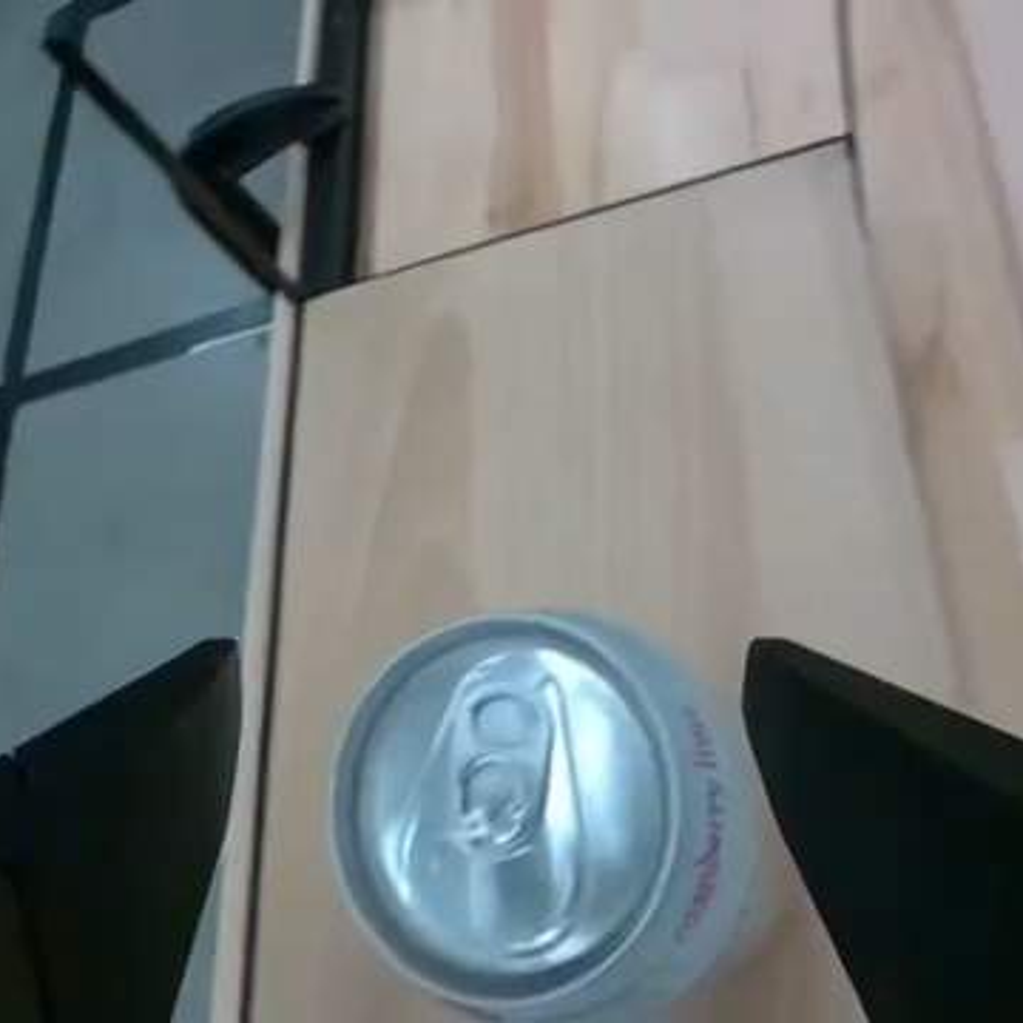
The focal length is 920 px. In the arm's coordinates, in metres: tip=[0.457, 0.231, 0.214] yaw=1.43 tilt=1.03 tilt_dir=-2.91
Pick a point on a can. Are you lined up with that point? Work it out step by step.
Can: pixel (547, 808)
Spot straight below the gripper: (594, 758)
Error right in the image: about -0.008 m
Error up in the image: about -0.006 m
Image right, in the arm's axes = (cos(yaw), sin(yaw)) = (cos(1.43), sin(1.43)) = (0.140, 0.990)
Image up, in the arm's axes = (-sin(yaw), cos(yaw)) = (-0.990, 0.140)
Move = error right * image right + error up * image up = -0.008 * (0.140, 0.990) + (-0.006) * (-0.990, 0.140) = (0.005, -0.009) m
Goal = tip + move = (0.457, 0.231) + (0.005, -0.009) = (0.462, 0.222) m
Distance to move = sqrt(0.005^2 + (-0.009)^2) = 0.010 m
Lined up (within 0.02 m)? 0.010 < 0.02, so yes
